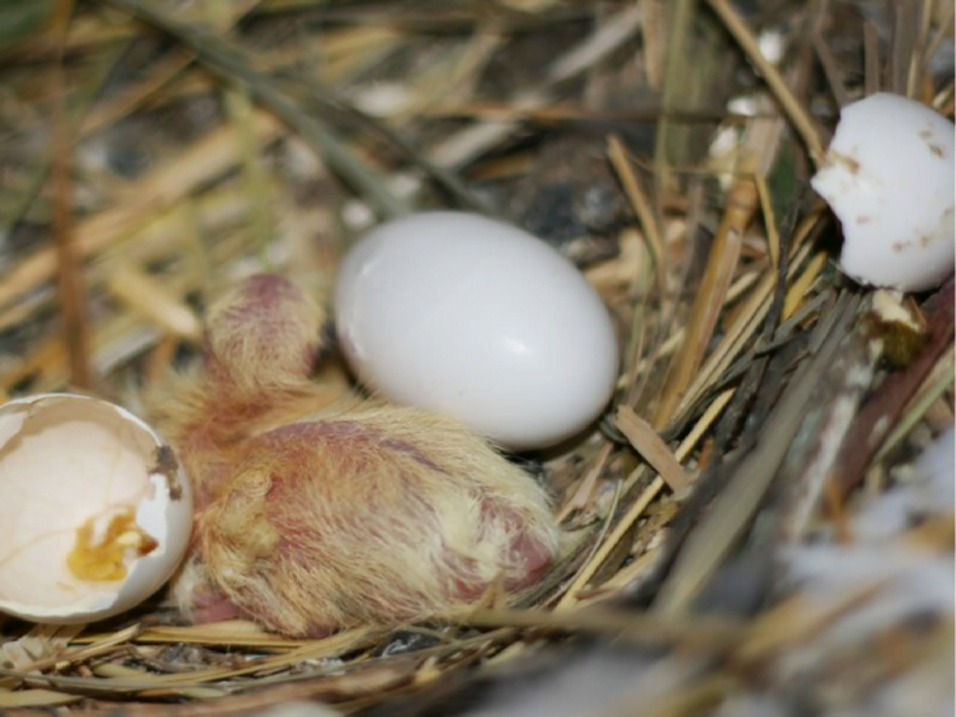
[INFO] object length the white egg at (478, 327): 3.7 centimetres.
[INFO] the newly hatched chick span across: 3.2 centimetres.
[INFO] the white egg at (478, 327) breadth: 2.5 centimetres.
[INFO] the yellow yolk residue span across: 0.9 centimetres.
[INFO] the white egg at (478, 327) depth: 20.5 centimetres.
